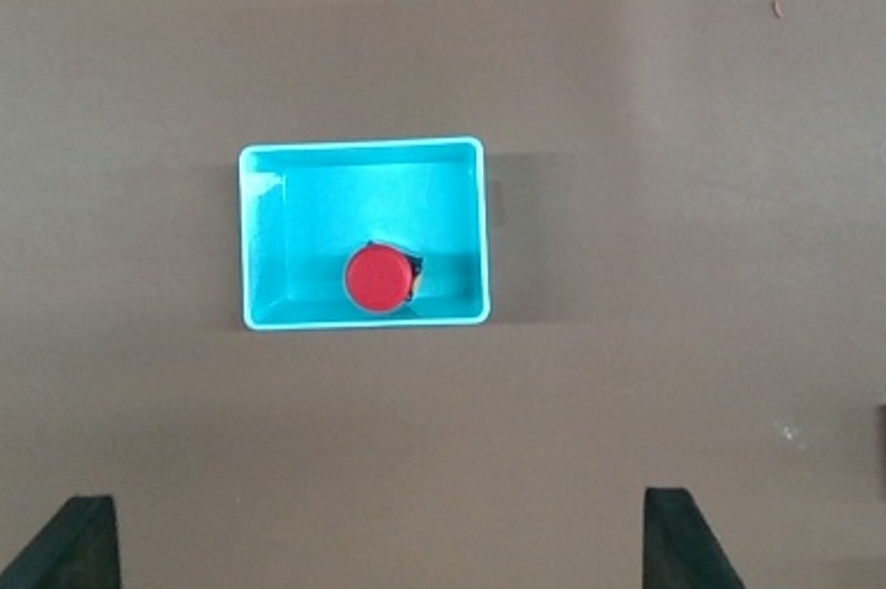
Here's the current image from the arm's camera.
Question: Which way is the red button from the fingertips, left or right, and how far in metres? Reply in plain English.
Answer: The side offset from the fingertips to the red button works out to 0.025 m left.

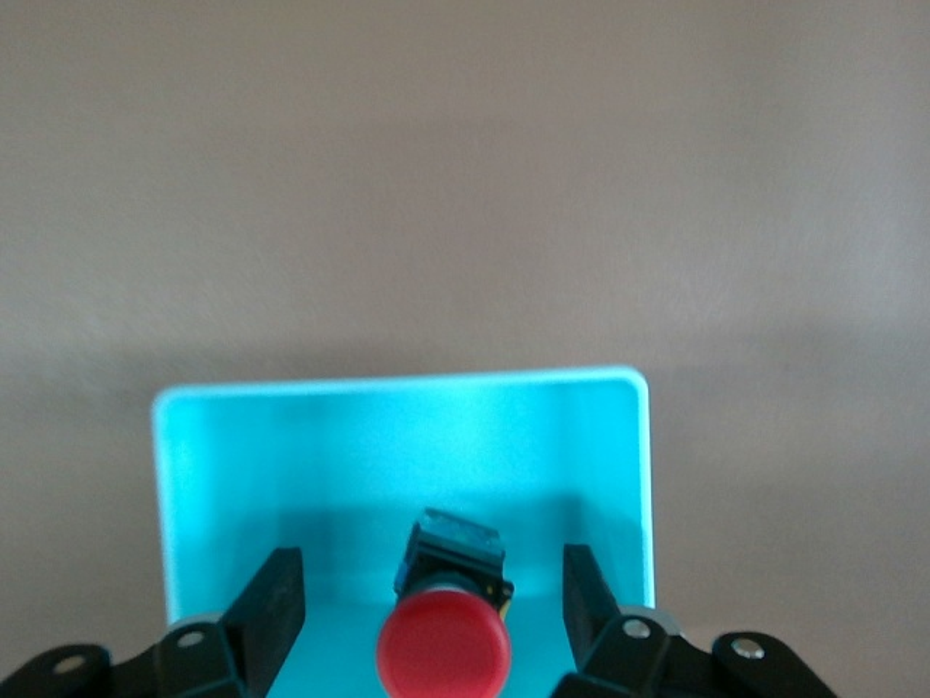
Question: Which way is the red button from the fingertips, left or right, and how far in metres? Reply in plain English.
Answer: The side offset from the fingertips to the red button works out to 0.003 m right.

